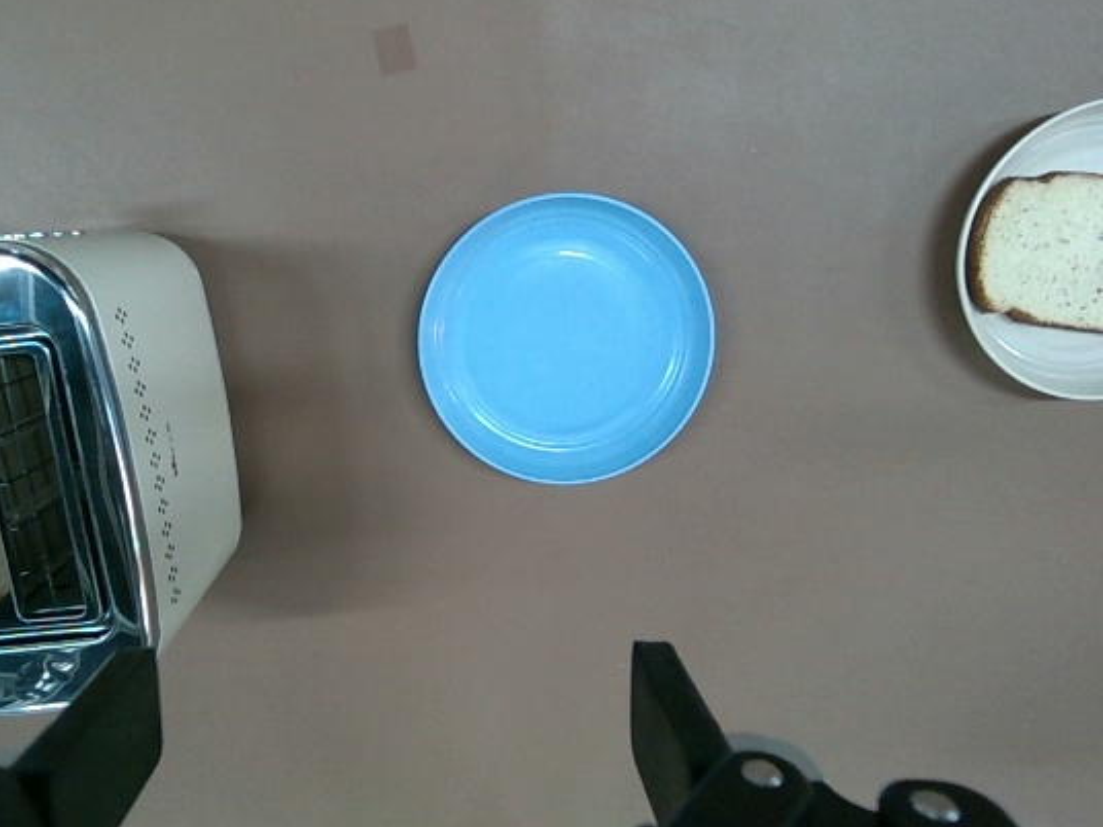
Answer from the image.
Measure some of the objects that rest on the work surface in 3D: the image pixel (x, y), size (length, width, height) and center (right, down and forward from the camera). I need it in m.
- blue plate: [568, 338], [0.194, 0.193, 0.019], [0.008, -0.050, 0.554] m

